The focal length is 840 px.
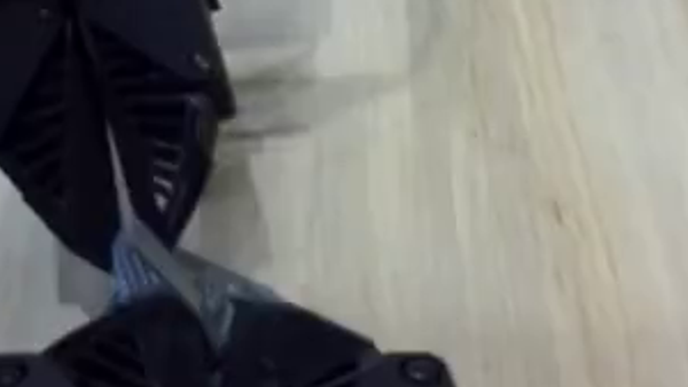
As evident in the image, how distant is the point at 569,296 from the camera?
33.1 centimetres

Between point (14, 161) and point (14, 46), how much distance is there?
0.038 meters

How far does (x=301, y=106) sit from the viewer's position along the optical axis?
1.283ft

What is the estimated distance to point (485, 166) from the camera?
369 millimetres

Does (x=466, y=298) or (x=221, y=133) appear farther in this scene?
(x=221, y=133)

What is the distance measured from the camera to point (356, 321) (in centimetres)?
32.5

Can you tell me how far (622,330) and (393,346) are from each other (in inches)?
3.24

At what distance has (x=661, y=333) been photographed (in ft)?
1.057

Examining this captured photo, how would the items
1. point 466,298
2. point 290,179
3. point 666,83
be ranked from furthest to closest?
point 666,83
point 290,179
point 466,298

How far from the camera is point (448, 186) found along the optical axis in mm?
363

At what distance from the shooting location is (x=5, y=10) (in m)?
0.268

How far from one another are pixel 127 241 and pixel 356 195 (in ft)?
0.456

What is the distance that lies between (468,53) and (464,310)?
0.445 feet

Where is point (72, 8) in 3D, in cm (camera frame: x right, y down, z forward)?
(-9.0, -6.2, 27.1)

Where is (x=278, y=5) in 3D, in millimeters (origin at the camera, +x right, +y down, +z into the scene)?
(-34, -95, 432)

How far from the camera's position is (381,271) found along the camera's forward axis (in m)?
0.338

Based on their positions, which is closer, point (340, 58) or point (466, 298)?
point (466, 298)

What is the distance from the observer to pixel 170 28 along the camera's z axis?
0.872ft

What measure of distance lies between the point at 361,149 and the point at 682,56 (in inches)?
5.83

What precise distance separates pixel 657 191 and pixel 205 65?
0.196 meters

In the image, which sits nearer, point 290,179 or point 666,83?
point 290,179

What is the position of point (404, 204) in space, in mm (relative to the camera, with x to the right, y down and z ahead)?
(24, 5, 357)

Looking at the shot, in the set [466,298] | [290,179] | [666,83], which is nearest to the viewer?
[466,298]
